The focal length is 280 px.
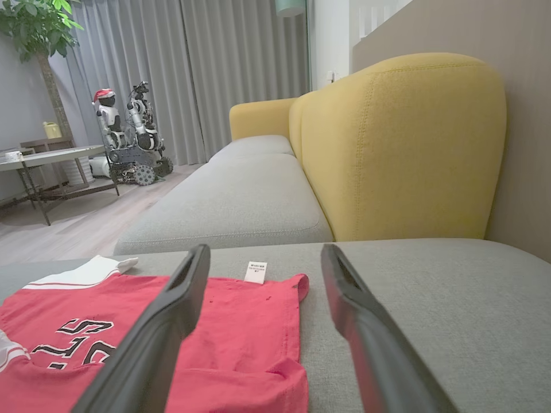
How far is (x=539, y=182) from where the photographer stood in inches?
20.03

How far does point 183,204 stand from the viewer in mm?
834

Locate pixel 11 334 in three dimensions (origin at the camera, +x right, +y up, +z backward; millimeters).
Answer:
(-321, -154, -309)

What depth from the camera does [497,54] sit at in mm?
603

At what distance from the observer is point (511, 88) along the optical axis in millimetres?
567

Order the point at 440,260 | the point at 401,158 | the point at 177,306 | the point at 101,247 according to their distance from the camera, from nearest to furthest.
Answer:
the point at 177,306 < the point at 440,260 < the point at 401,158 < the point at 101,247

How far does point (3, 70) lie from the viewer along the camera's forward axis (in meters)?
2.554

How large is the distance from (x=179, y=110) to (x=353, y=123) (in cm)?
352.5

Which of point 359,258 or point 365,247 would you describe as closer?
point 359,258

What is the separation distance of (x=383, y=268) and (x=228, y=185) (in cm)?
67.6

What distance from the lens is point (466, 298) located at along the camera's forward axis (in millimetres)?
328

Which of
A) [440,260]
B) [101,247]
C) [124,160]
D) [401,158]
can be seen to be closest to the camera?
[440,260]

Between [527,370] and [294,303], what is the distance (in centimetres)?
21.2

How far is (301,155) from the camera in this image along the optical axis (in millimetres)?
1626

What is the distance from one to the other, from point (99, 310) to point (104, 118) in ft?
12.165

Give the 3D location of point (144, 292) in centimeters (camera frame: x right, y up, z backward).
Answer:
(-17.6, -11.6, -36.5)

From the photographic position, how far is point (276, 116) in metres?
2.824

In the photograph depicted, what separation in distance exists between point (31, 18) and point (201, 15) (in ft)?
5.544

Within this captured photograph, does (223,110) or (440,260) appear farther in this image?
(223,110)

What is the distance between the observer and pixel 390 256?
443mm

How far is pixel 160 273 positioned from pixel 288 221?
0.349 m

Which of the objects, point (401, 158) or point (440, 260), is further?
point (401, 158)

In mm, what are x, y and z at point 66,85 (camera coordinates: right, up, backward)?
(-2496, 1455, -3328)
